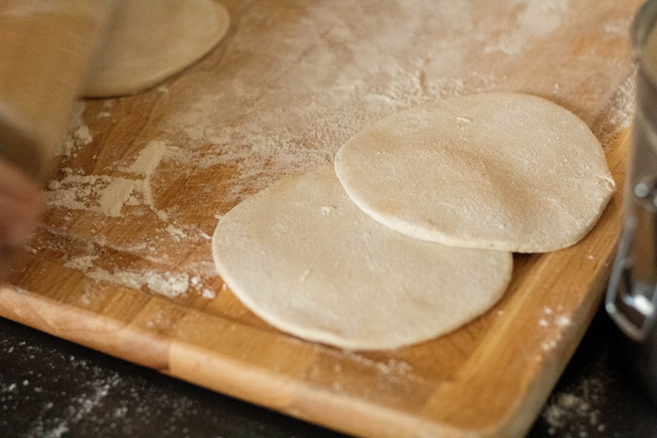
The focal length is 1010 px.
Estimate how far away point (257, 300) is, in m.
0.469
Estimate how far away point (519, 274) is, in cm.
48.8
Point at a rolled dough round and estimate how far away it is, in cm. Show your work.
Location: (349, 268)
Opposite edges: (215, 236), (491, 305)
Size in the image = √((491 - 215)² + (305 - 236)²) = 284 px
True size ≈ 13.5 cm
Depth = focal length × true size / size in the image = 1010 × 13.5 / 284 = 48.0 cm
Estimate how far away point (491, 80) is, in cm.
62.3
